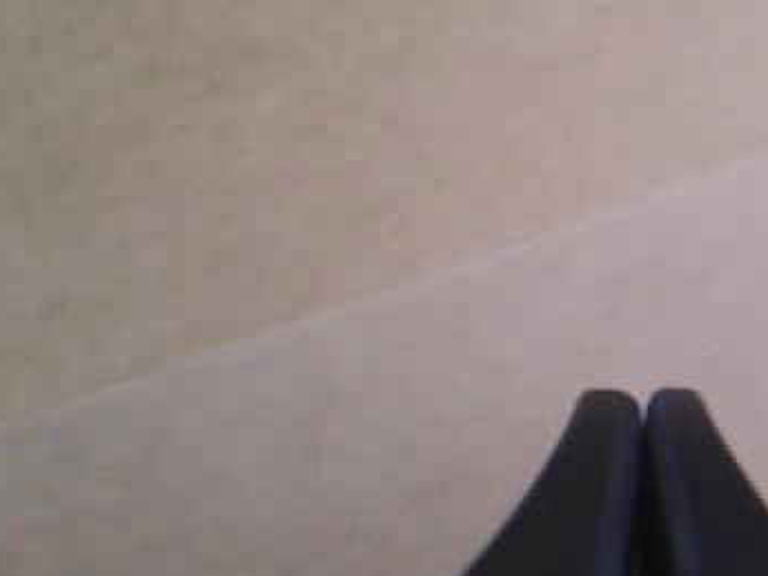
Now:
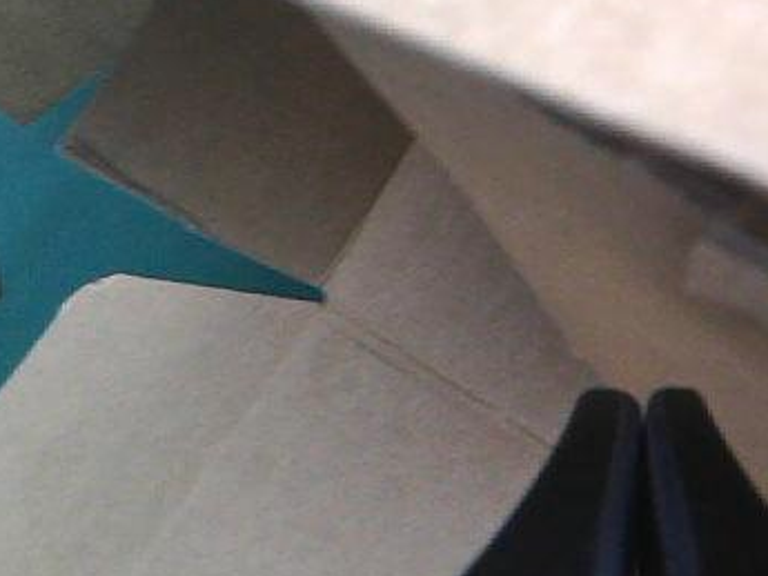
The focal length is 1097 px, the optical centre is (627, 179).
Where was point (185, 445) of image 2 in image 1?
out of view
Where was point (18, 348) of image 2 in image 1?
out of view
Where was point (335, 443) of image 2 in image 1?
out of view
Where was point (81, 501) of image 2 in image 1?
out of view
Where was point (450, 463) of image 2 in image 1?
out of view
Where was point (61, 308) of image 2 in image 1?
out of view
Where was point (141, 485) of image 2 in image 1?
out of view
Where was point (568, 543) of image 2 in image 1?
on the gripper
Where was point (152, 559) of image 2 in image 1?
[2, 10]
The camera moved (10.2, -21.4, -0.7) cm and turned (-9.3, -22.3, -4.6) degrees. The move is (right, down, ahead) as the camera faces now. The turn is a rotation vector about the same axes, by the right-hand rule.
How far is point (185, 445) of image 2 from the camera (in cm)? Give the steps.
In image 1: out of view, so can't triangulate
Depth by eye ≈ 33.5 cm
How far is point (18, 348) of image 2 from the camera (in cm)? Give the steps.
In image 1: out of view, so can't triangulate
Depth by eye ≈ 37.2 cm
